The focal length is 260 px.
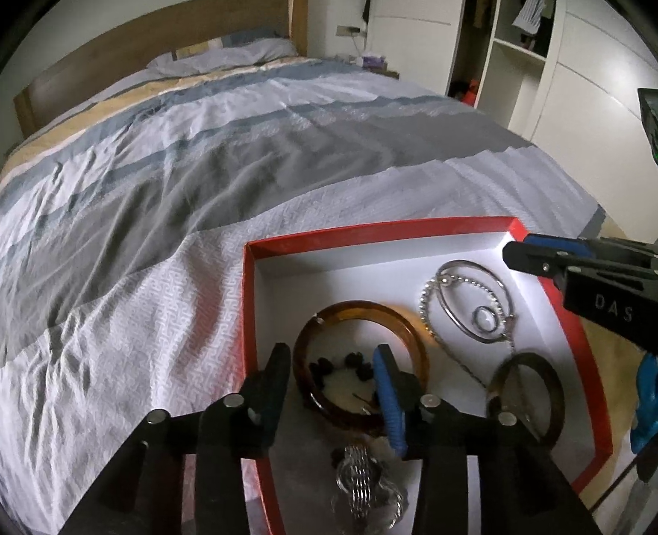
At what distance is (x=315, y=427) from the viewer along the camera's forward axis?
0.387ft

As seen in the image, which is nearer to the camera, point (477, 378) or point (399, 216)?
point (477, 378)

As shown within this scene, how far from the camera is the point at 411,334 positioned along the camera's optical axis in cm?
14.2

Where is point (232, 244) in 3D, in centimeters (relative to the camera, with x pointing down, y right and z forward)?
(-1.8, -7.3, 18.8)

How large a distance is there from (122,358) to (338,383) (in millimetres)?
145

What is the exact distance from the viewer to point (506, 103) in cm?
109.8

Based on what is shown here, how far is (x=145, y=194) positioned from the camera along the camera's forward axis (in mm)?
238

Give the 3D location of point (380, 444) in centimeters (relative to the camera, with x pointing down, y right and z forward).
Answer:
(9.1, 2.7, 11.2)

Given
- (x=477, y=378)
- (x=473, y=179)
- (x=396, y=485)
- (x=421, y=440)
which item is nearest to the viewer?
(x=421, y=440)

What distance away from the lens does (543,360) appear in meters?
0.129

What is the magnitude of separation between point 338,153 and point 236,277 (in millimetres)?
186

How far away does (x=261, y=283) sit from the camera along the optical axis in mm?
159

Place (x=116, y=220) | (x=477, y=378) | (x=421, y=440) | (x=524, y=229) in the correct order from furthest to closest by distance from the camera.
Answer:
(x=116, y=220)
(x=524, y=229)
(x=477, y=378)
(x=421, y=440)

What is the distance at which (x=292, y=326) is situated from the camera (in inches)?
6.02

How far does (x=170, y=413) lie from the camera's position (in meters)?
0.108

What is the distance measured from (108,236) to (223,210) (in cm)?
13.1

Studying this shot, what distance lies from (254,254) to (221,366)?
0.221 ft

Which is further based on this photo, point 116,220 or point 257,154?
point 257,154

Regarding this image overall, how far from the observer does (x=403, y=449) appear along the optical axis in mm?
58

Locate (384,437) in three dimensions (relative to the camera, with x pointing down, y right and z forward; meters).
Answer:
(0.088, 0.029, 0.114)

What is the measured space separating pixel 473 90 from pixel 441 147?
1314 millimetres

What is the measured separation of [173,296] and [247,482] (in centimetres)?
12.7
